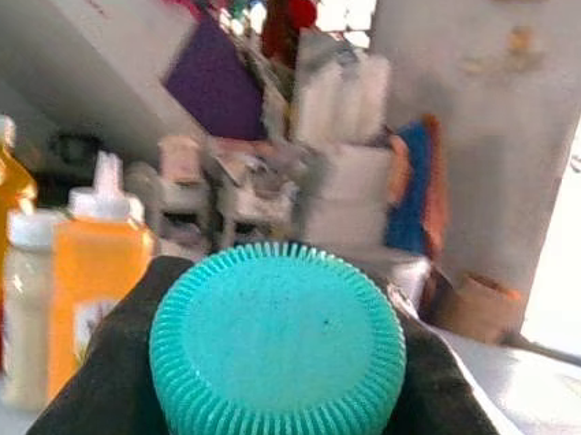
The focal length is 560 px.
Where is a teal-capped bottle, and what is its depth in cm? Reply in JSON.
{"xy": [280, 357], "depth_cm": 6.5}
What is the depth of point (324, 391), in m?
0.063
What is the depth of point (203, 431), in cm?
6.3
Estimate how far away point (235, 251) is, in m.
0.075
